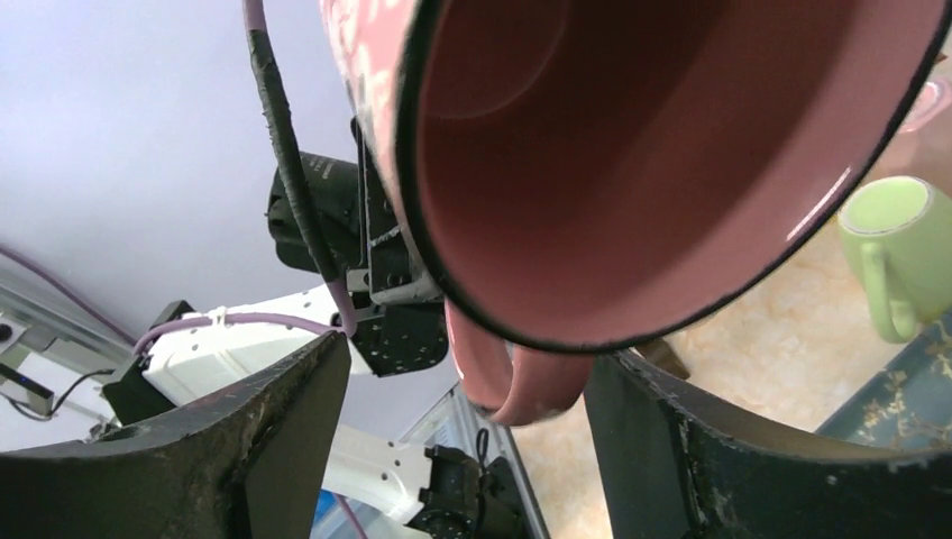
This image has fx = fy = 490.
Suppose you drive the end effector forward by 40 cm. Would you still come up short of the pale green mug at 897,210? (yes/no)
No
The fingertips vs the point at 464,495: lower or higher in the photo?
Higher
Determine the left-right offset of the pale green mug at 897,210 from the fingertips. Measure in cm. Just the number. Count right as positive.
31.1
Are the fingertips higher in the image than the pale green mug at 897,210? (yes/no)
No
